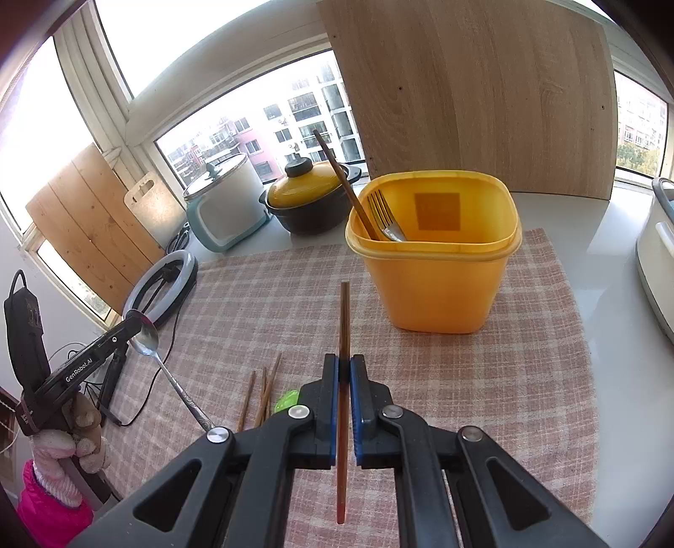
[request] I'm wondering how far the surface at [456, 214] is from the surface at [306, 365]. [centimeters] Digits only.
[reply] 24.8
[request] When you look at this photo, can you tell me which of the two, the surface at [156, 302] or the yellow utensil tub, is positioned farther away from the camera that took it?
[reply] surface at [156, 302]
